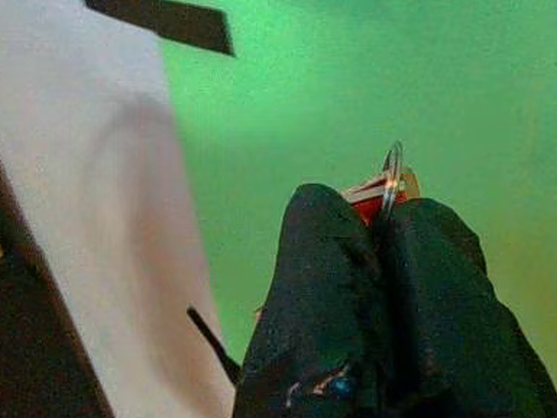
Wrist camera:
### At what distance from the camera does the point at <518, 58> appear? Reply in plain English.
The camera sees the point at <518, 58> at a depth of 5 inches.

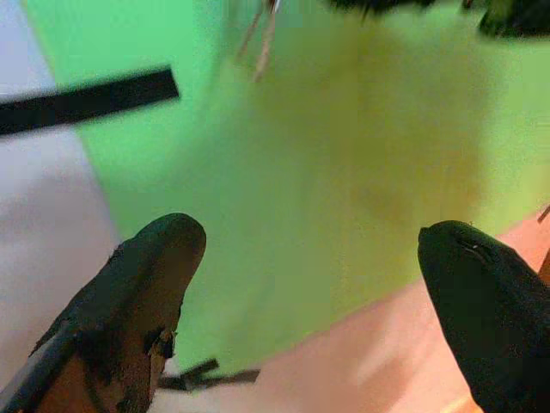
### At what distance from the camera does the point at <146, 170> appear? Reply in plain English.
The camera sees the point at <146, 170> at a depth of 7 inches.

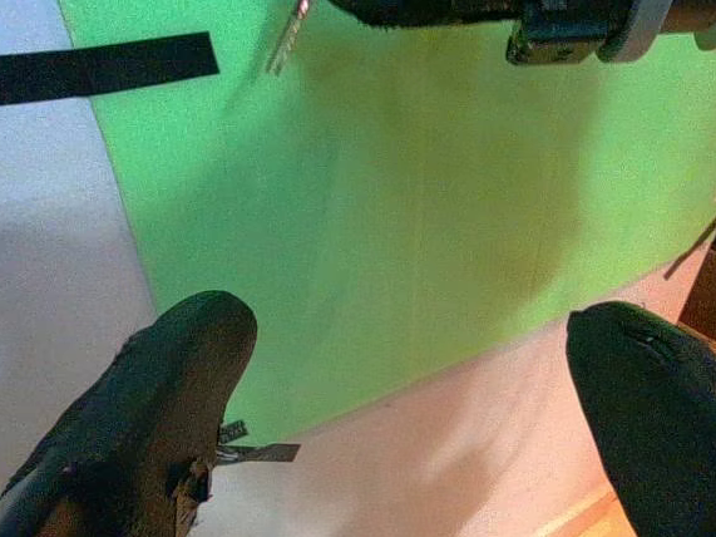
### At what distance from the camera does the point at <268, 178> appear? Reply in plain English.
The camera sees the point at <268, 178> at a depth of 10 inches.

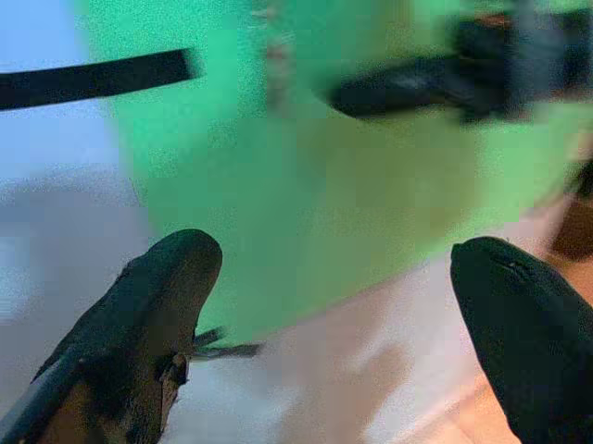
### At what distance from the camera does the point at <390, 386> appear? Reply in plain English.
The camera sees the point at <390, 386> at a depth of 23 inches.

